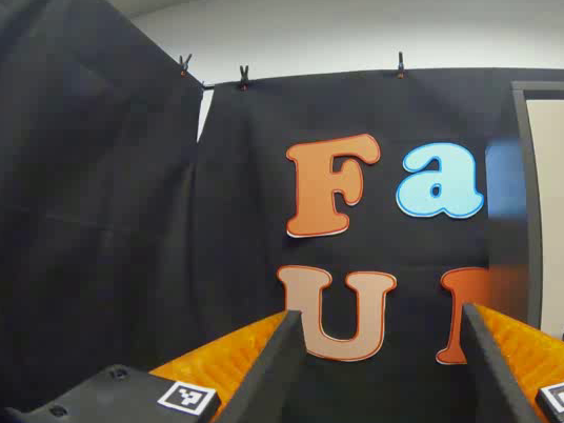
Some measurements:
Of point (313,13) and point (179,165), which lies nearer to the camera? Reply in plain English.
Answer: The nearer one is point (179,165).
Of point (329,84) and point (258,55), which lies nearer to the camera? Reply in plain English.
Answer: The nearer one is point (329,84).
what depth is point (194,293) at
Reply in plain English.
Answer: The depth is 105.6 cm.
